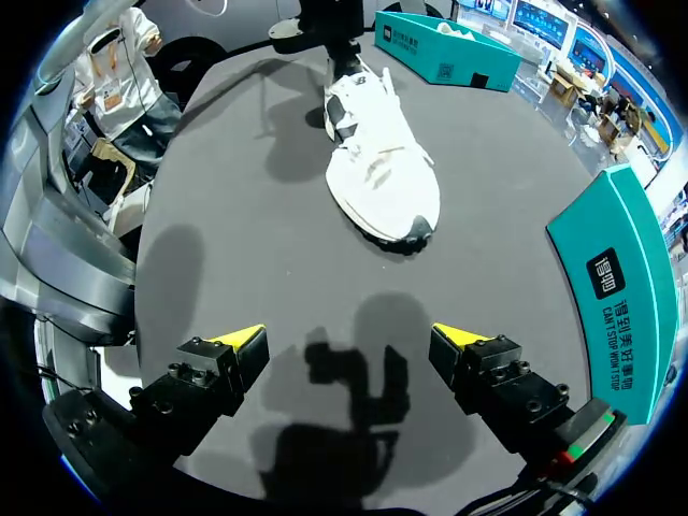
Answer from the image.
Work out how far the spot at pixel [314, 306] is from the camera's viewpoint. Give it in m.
~0.216m
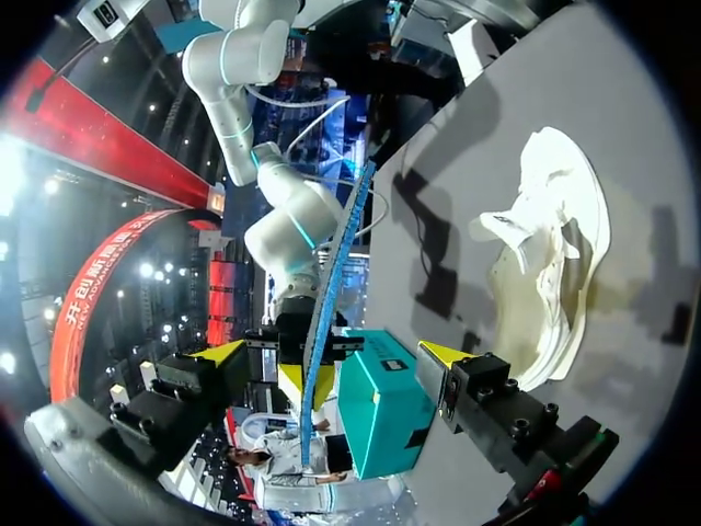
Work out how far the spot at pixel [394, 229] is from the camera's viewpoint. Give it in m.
~0.736m
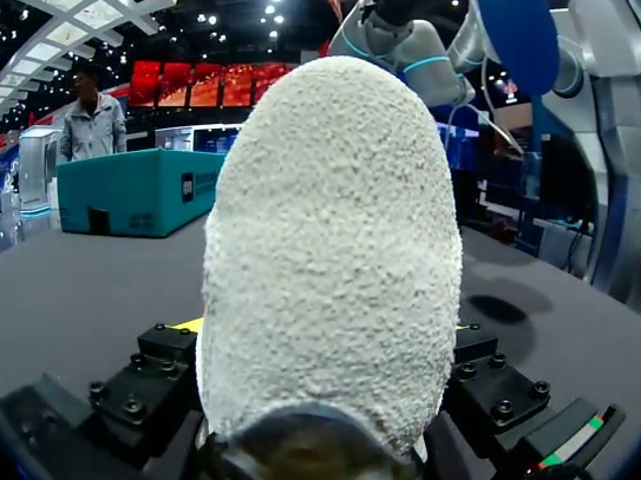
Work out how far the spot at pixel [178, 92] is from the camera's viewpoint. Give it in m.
~4.239m
